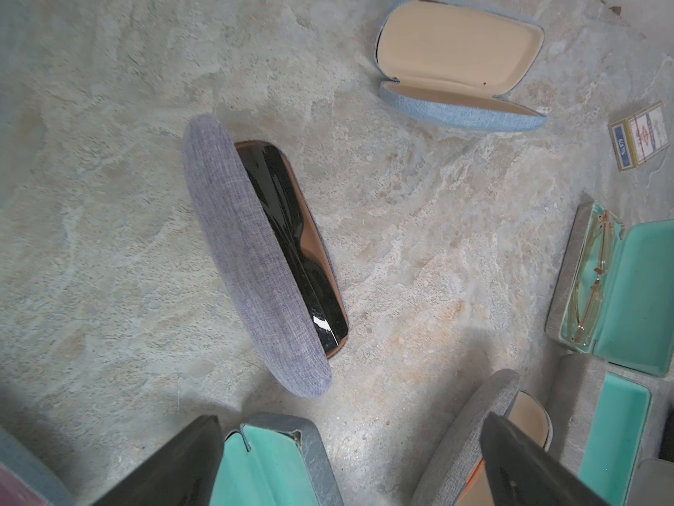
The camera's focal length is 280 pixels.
how far ahead of the gripper tips is the case located at column 454, row 53 along its axis
Use a full sentence. Counting only the direction the gripper points, the case located at column 454, row 53 is ahead of the jaw tips by 24.7 cm.
Move the jaws to point at the case located at column 454, row 53: how far each way? Use a full sentence. The lateral and vertical move bringing the gripper in line with the case located at column 454, row 53 is 9.2 cm to the right and 13.2 cm up.
